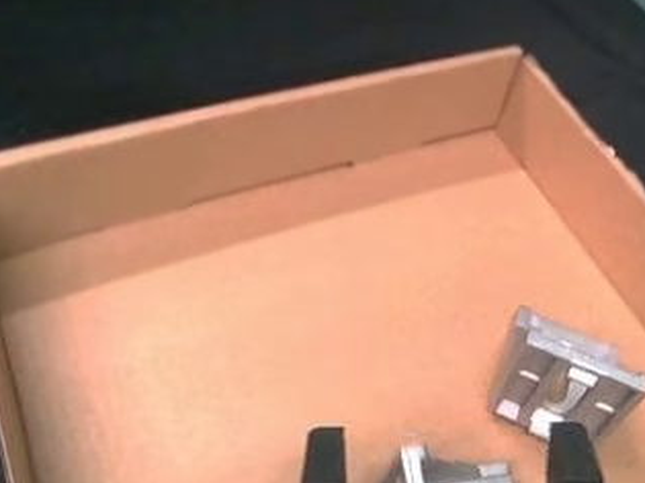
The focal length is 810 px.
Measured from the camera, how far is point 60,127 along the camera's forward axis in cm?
29.9

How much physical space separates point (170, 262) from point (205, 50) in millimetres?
108

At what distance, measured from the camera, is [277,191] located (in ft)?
0.958

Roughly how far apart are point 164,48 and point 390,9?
0.108 metres

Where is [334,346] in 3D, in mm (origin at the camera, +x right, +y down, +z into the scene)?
(4, 33, 258)

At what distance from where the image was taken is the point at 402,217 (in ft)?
0.962

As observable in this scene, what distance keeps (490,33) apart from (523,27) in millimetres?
19

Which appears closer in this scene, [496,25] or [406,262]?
[406,262]

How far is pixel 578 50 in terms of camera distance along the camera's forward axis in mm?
368

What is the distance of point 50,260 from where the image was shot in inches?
10.35

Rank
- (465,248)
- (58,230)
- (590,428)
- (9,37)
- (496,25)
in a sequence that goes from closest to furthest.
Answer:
(590,428) → (58,230) → (465,248) → (9,37) → (496,25)

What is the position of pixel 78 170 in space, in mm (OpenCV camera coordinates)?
(-73, -22, 248)

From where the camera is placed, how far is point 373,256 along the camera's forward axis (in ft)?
0.921

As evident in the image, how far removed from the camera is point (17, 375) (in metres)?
0.241

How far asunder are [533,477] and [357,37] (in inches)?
8.00

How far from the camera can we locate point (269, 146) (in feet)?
0.913

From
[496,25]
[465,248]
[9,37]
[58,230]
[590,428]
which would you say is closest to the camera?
[590,428]

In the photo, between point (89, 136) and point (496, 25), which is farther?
point (496, 25)

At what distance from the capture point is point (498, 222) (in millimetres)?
298

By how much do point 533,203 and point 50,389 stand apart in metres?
0.181

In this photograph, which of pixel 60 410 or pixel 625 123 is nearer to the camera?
pixel 60 410

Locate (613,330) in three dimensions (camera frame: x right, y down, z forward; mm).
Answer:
(101, 31, 275)

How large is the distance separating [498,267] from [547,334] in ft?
0.219
